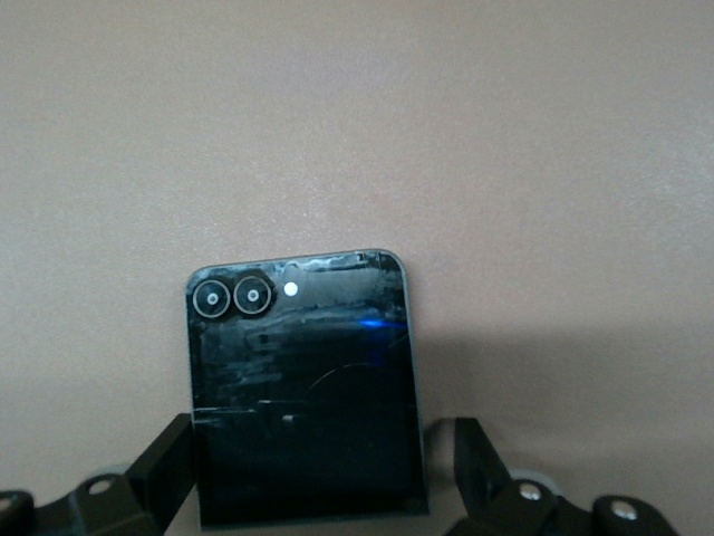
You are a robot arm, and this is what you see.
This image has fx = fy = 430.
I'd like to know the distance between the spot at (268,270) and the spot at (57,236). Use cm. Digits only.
8.7

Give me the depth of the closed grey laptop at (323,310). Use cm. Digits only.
not in this picture

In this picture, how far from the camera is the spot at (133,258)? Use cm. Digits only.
15.6

